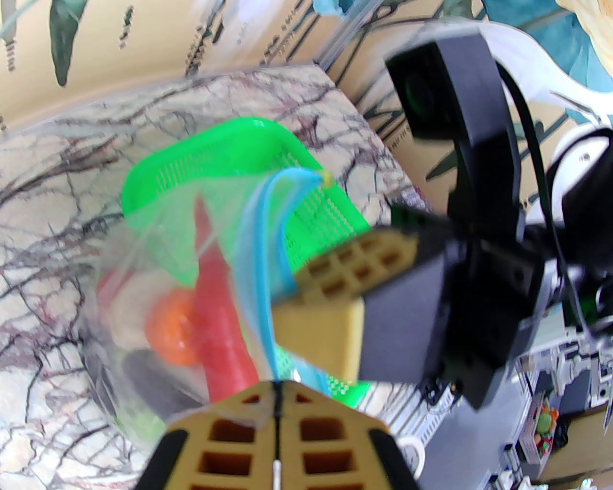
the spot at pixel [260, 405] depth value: 74 millimetres.
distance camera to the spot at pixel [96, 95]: 439 millimetres.
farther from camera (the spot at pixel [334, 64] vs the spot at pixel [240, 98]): The spot at pixel [334, 64].
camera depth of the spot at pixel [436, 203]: 762 millimetres.
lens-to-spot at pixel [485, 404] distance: 93 millimetres.
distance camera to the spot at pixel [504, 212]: 106 millimetres.
